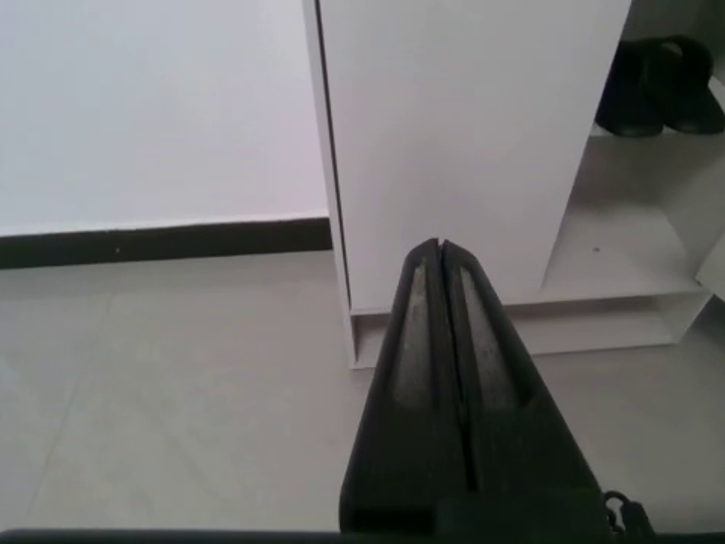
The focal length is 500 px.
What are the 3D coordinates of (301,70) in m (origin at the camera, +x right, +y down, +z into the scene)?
(-0.072, -0.239, 0.590)

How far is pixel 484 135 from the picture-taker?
403mm

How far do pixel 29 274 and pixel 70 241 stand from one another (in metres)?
0.09

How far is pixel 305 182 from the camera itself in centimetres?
69.4

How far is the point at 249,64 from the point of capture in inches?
23.04

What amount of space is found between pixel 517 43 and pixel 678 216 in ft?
1.32

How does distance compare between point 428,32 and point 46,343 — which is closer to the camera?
point 428,32

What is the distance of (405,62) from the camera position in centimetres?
35.5

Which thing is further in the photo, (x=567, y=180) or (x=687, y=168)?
(x=687, y=168)

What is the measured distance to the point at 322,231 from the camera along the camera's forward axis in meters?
0.74

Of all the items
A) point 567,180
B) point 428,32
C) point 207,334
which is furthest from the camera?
point 207,334

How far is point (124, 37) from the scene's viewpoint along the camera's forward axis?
564 millimetres

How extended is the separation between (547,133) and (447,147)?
0.09 m

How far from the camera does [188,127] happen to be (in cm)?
63.6

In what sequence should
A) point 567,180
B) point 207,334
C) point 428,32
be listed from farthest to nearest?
point 207,334 → point 567,180 → point 428,32

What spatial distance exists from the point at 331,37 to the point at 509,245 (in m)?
0.27

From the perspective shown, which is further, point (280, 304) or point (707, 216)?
point (280, 304)

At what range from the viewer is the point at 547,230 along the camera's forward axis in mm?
485

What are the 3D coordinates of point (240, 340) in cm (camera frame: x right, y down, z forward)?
(-16.6, 9.3, 68.3)

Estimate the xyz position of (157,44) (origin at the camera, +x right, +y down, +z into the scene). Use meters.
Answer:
(-0.230, -0.256, 0.570)

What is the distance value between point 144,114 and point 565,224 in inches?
21.65

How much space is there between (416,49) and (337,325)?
0.42m

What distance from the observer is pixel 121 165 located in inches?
26.28
